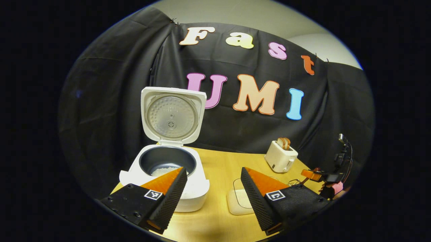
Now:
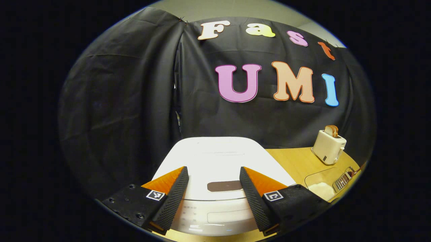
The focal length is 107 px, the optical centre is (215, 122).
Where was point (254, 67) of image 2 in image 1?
[220, 78]
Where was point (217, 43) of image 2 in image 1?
[194, 50]
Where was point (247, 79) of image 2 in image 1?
[212, 88]
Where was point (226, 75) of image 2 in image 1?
[194, 83]
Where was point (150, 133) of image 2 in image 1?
[124, 129]
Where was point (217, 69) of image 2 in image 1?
[188, 76]
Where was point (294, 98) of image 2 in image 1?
[253, 109]
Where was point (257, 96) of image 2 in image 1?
[219, 105]
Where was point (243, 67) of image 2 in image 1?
[211, 77]
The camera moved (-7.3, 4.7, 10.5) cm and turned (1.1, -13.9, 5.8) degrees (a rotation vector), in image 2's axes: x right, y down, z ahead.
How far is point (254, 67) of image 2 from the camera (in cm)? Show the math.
Match in image 1: (220, 78)
Lens distortion: too large to triangulate
Estimated depth ≈ 55.0 cm
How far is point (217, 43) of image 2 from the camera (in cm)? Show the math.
Match in image 1: (194, 50)
Lens distortion: too large to triangulate
Estimated depth ≈ 56.5 cm
